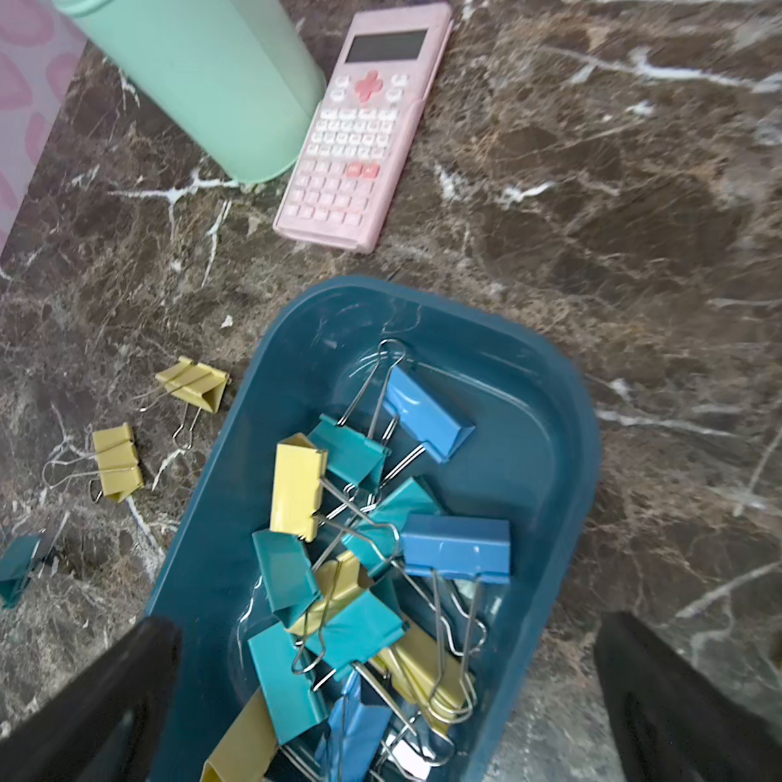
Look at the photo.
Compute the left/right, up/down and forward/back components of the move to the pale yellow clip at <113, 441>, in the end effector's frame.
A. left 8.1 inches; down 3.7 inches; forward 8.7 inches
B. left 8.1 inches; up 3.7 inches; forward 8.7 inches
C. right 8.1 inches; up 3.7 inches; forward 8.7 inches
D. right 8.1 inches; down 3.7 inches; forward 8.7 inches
A

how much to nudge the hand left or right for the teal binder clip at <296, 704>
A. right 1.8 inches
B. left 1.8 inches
B

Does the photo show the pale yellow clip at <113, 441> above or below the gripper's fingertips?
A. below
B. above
B

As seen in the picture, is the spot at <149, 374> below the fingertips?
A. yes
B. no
B

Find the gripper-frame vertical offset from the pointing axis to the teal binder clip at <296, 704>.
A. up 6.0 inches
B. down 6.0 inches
B

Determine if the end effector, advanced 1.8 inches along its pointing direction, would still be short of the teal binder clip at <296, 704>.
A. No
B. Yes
B

